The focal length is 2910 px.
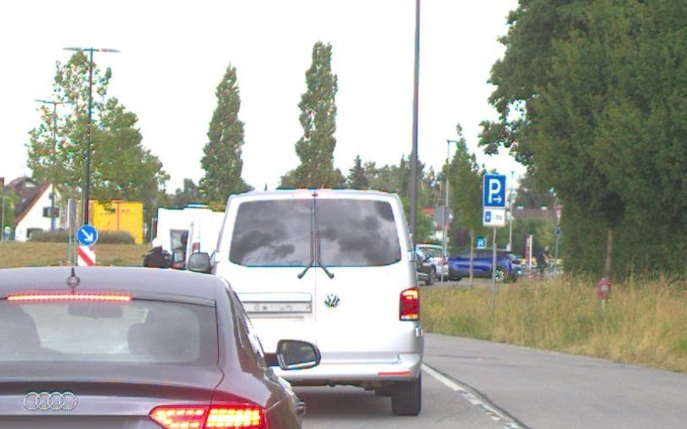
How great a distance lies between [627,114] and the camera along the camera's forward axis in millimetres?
65231

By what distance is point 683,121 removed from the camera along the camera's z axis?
59125 millimetres

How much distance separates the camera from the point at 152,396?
10.3 meters

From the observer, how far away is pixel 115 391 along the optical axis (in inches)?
396

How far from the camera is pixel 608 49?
2589 inches

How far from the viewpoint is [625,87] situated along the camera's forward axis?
65.9 meters

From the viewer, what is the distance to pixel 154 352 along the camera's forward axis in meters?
10.6

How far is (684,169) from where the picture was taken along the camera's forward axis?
5958 cm

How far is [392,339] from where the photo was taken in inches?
963
